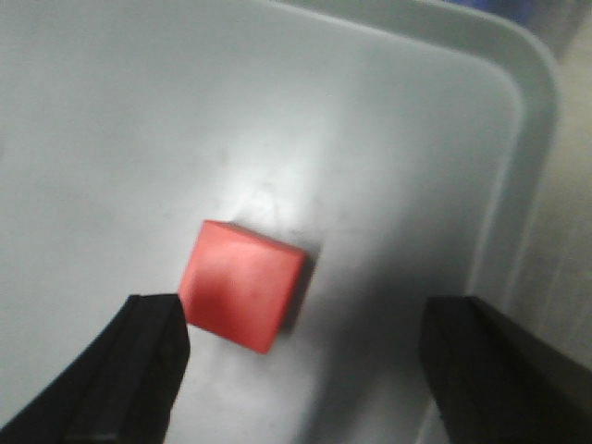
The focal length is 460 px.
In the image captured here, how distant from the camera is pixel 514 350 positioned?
8.6 cm

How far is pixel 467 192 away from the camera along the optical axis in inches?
7.28

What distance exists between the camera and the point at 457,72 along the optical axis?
0.188 m

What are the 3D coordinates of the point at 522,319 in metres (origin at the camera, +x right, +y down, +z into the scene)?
(0.088, 0.044, 0.181)

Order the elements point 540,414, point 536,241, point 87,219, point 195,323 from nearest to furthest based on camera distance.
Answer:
point 540,414 → point 195,323 → point 536,241 → point 87,219

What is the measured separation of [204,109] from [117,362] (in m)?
0.133

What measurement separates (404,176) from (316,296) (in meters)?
0.061

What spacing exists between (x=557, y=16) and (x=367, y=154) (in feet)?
0.310

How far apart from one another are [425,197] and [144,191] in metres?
0.120

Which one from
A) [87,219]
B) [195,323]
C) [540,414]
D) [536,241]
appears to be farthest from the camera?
[87,219]

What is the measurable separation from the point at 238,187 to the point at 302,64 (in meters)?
0.059

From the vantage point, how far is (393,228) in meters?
0.187

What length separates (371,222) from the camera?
18.9cm

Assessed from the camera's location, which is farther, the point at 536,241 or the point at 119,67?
the point at 119,67

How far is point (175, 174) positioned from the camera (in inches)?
7.88

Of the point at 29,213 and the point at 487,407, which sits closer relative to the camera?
the point at 487,407

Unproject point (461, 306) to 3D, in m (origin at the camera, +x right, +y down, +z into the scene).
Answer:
(0.038, 0.023, 0.107)

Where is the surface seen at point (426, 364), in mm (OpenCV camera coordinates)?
(31, 38, 111)

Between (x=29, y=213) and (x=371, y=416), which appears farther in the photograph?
(x=29, y=213)

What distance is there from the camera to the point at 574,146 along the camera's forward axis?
0.602ft

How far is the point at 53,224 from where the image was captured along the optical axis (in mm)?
209

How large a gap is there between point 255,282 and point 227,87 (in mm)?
91

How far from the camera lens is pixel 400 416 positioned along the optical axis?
18.3 cm
